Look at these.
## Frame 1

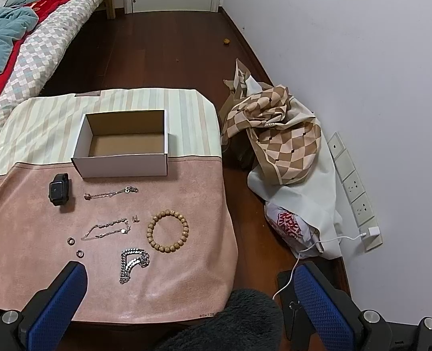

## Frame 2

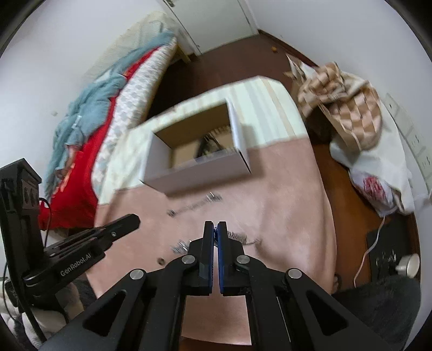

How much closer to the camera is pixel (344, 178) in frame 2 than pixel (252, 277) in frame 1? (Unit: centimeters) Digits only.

26.7

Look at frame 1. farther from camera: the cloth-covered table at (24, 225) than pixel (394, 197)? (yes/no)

No

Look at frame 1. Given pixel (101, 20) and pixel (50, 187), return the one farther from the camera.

pixel (101, 20)

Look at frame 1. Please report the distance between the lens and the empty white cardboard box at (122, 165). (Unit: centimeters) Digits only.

43.8

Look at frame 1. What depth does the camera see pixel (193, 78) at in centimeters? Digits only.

143.1

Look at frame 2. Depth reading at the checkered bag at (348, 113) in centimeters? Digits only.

45.4

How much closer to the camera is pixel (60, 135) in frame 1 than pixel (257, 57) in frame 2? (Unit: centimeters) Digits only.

72.7

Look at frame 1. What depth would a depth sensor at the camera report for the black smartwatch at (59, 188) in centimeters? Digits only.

38.3

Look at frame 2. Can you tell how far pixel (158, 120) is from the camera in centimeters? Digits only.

46.6

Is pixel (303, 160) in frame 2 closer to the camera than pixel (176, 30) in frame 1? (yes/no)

Yes

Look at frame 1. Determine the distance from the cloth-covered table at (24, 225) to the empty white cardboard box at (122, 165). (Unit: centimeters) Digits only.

23.9

